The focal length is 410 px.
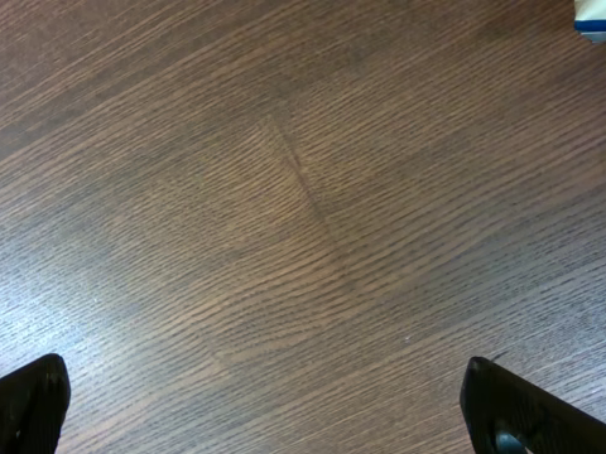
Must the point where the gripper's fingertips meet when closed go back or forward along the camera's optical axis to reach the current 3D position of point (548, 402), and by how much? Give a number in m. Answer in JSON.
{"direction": "back", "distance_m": 0.021}

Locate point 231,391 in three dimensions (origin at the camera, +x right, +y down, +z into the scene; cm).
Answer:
(-3.5, 8.0, 19.7)

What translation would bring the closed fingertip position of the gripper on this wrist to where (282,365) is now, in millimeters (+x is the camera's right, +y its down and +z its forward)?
(-1, 32, 103)

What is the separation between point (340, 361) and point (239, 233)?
0.255 ft

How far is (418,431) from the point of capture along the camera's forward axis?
19.9cm

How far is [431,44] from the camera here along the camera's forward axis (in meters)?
0.197

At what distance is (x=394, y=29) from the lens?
0.196 meters

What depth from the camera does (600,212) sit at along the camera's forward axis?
19.9 cm

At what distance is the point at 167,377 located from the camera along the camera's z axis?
0.643 ft

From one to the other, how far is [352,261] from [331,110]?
7.3 centimetres

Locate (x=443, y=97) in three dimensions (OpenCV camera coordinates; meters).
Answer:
(0.065, -0.061, 0.197)

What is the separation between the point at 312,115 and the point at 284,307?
93 millimetres

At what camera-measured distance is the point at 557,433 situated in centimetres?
6.9

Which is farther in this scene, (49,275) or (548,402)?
(49,275)

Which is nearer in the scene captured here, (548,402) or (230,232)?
(548,402)

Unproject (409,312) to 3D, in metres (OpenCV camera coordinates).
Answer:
(0.050, 0.040, 0.198)

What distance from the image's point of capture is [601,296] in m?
0.200

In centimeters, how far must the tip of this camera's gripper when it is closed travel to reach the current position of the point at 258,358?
10.7

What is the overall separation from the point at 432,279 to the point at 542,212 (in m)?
0.059

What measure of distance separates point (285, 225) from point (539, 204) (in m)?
0.118

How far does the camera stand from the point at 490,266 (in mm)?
199

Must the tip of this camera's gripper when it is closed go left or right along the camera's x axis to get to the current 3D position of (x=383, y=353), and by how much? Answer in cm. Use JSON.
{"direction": "right", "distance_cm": 4.7}

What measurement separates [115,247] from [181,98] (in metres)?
0.080

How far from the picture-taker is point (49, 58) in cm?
19.3

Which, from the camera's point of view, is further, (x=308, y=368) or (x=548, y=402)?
(x=308, y=368)
